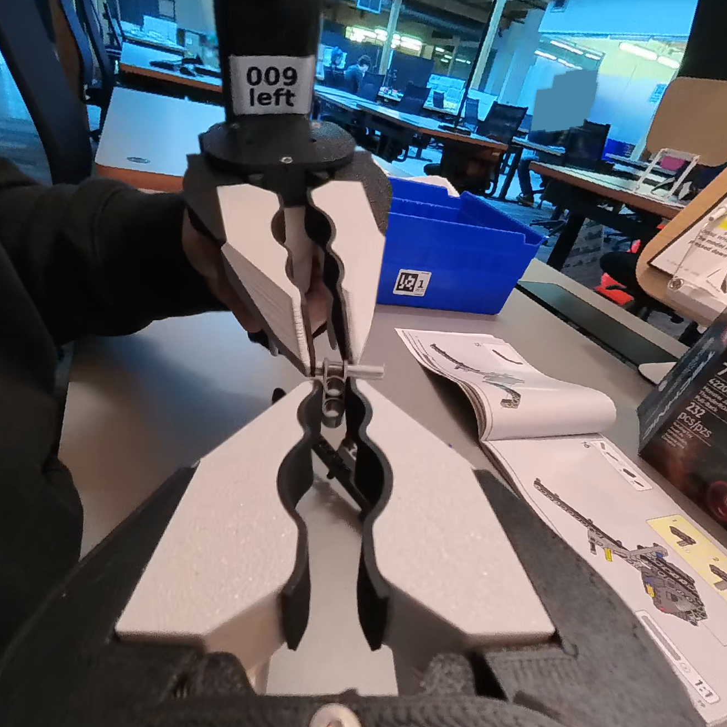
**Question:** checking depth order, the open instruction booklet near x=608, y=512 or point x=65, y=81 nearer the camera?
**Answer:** The open instruction booklet near x=608, y=512 is closer to the camera.

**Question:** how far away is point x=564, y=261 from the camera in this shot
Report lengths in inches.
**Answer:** Roughly 102.2 in from the viewpoint.

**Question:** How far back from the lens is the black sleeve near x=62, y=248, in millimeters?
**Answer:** Close to 294 mm.

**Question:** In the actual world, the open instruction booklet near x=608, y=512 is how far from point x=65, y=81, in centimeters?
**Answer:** Approximately 161.1 cm.

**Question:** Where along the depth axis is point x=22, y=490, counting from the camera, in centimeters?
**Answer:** 17.1 cm, roughly.

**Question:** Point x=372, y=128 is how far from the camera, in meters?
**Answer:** 4.053 m from the camera.

